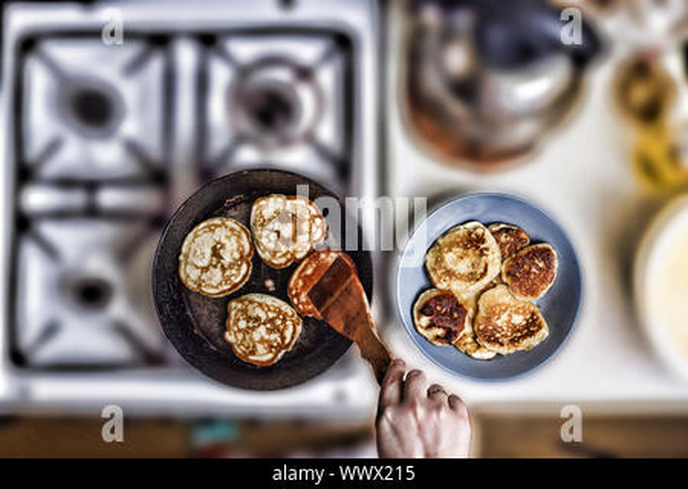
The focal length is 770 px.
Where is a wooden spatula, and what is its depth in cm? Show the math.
Pixel: (347, 309)
Edges: (312, 255), (384, 375)
Apparent size = √((384 - 312)² + (375 - 255)²) = 140 px
True size ≈ 15.8 cm
Depth = focal length × true size / apparent size = 770 × 15.8 / 140 = 86.9 cm
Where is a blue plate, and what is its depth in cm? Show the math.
Pixel: (548, 304)
Edges: (433, 213), (554, 353)
Apparent size = √((554 - 433)² + (353 - 213)²) = 185 px
True size ≈ 21.4 cm
Depth = focal length × true size / apparent size = 770 × 21.4 / 185 = 89.1 cm
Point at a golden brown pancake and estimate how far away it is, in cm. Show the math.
Pixel: (216, 257)
Edges: (196, 291), (237, 222)
Apparent size = √((237 - 196)² + (291 - 222)²) = 80 px
True size ≈ 9.4 cm
Depth = focal length × true size / apparent size = 770 × 9.4 / 80 = 90.5 cm
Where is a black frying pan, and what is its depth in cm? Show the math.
Pixel: (210, 314)
Edges: (231, 174), (256, 388)
Apparent size = √((256 - 231)² + (388 - 174)²) = 215 px
True size ≈ 25.5 cm
Depth = focal length × true size / apparent size = 770 × 25.5 / 215 = 91.3 cm
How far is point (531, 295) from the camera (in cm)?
88.5
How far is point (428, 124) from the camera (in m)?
0.901
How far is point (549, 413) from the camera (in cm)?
95.7
